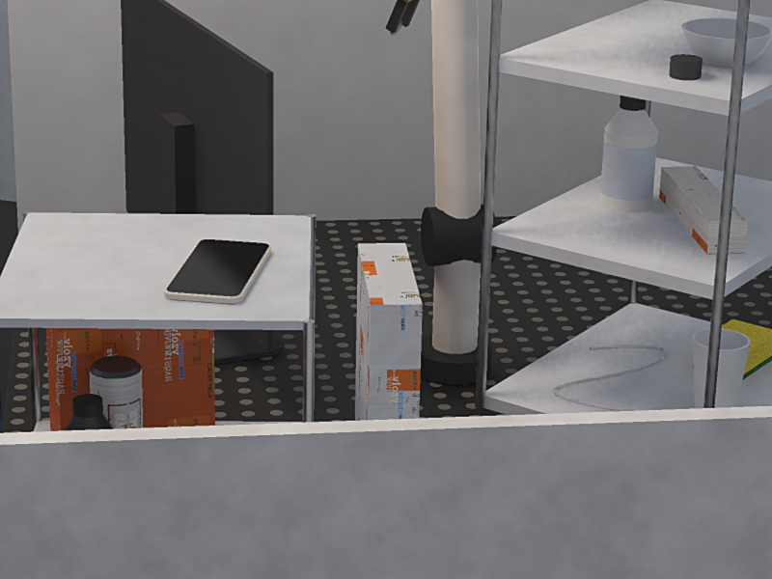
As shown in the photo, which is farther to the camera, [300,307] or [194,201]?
[194,201]

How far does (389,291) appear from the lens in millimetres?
1939

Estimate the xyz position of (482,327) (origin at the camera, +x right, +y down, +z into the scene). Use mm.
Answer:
(110, 43, 2278)

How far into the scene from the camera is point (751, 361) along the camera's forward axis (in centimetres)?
237.4

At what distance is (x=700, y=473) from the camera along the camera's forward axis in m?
1.550

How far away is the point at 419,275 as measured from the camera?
2720 mm

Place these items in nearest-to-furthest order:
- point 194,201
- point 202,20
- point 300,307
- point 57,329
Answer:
point 300,307, point 57,329, point 194,201, point 202,20

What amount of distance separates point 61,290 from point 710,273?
0.688m

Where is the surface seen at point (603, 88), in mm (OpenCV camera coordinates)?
(229, -212, 2104)

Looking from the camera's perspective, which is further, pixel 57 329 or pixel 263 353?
pixel 263 353

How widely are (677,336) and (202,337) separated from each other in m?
0.678

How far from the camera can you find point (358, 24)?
282.7cm

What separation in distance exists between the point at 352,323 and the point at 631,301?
1.196 feet

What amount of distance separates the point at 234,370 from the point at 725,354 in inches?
23.16

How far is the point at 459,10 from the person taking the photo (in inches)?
89.88

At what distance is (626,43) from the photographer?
88.13 inches

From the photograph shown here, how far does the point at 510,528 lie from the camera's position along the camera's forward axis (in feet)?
5.072
